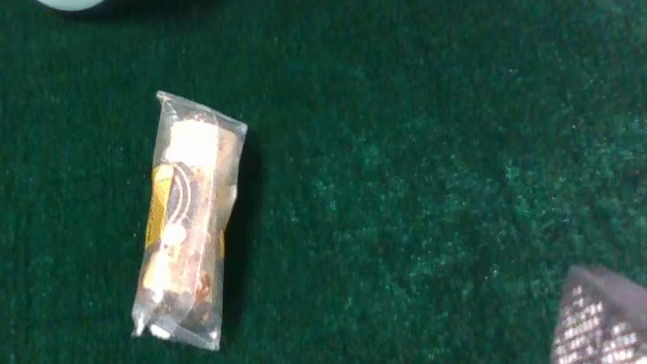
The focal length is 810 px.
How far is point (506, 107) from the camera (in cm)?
48.6
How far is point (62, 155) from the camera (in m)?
0.474
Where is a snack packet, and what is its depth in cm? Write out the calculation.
Pixel: (200, 142)
Edge pixels: (173, 338), (202, 105)
Span in pixels = √((202 − 173)² + (338 − 105)²) = 235 px
Physical span ≈ 12.7 cm
Distance = focal length × physical span ÷ span in pixels = 810 × 12.7 ÷ 235 = 43.8 cm
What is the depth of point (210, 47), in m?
0.506
